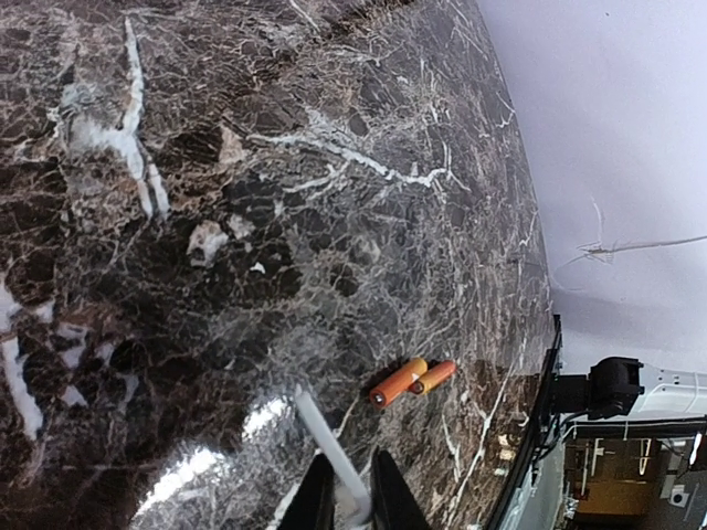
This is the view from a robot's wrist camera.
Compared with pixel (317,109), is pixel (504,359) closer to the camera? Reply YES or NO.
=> NO.
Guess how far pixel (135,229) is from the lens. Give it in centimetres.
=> Approx. 9.8 centimetres.
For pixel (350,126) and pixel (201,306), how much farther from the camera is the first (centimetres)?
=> Approx. 7.2 centimetres.
